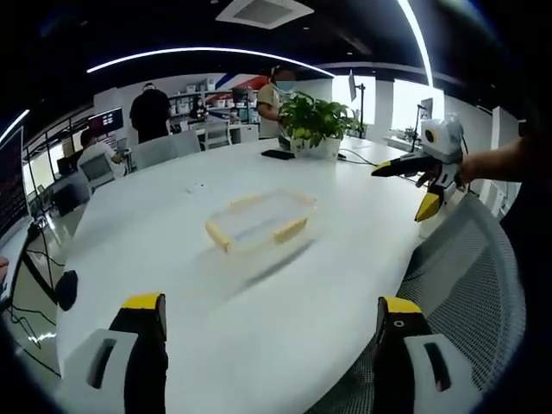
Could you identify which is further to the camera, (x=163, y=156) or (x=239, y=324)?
(x=163, y=156)

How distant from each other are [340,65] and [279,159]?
6281 mm

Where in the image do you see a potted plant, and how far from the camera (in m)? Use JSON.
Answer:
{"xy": [317, 116], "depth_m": 0.724}

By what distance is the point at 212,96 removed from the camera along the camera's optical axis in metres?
4.950

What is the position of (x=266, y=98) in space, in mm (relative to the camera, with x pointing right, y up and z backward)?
(-65, 1044, -1429)

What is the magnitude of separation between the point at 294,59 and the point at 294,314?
668.0cm

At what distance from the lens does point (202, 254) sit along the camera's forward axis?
0.300 metres

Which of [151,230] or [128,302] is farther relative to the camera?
[151,230]

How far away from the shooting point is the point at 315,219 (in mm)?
393

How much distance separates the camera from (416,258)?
0.934 ft

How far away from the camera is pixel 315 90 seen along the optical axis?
217.83 inches

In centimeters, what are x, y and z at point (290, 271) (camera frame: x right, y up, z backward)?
(2.6, -8.9, -27.1)

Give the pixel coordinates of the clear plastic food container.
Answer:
(260, 221)

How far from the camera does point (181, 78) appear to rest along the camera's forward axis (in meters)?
4.122

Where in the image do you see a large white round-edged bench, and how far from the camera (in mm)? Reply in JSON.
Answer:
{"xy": [285, 285], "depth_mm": 248}

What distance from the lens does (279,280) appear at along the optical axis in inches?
10.04

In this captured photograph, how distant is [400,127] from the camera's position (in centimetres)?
373.9

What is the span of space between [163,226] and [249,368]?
348 mm

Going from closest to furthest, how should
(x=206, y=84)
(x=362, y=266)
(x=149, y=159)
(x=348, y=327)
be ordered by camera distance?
(x=348, y=327), (x=362, y=266), (x=149, y=159), (x=206, y=84)

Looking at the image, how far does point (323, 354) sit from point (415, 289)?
21.2 cm
